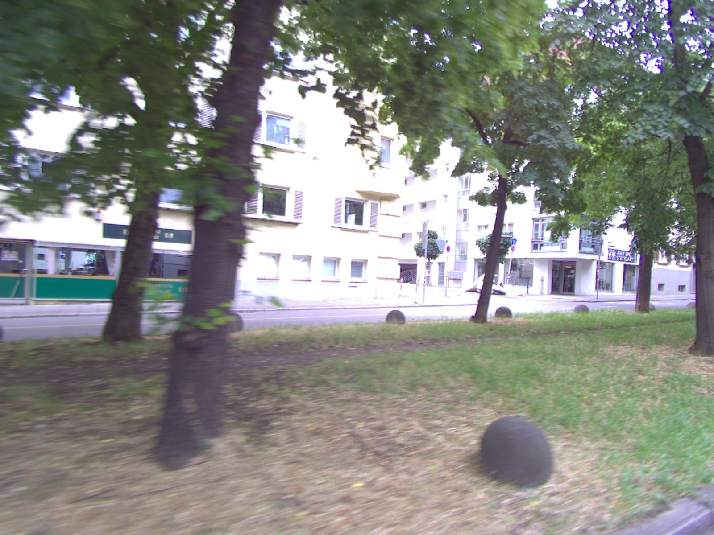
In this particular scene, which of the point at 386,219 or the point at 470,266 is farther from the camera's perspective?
the point at 470,266

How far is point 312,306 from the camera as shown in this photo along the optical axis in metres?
16.2

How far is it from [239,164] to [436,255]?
38.4m

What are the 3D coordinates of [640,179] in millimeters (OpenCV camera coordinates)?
(7110, -2124, 11120)

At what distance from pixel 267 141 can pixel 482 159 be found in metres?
1.97

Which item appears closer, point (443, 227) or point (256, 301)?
point (256, 301)

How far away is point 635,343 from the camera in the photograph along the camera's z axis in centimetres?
745

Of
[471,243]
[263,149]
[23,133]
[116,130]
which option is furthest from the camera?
[471,243]

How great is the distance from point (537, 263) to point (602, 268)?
18.5ft

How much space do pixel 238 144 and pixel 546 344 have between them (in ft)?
19.6

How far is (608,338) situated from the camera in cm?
813

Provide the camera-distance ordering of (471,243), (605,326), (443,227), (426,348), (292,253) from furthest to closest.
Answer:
(443,227)
(471,243)
(292,253)
(605,326)
(426,348)

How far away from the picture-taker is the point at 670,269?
3678cm

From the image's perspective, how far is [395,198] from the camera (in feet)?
72.3

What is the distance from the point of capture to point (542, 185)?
751 cm

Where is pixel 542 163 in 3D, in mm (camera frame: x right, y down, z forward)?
(3165, -1703, 7542)

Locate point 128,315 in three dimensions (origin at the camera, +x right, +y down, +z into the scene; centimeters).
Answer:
(-361, 73, 690)

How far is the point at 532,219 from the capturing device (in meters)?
30.8

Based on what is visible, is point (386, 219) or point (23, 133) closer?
point (23, 133)

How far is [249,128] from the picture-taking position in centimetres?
294

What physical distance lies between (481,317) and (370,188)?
11.3 meters

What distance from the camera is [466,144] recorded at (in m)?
3.71

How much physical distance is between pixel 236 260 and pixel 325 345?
416 centimetres
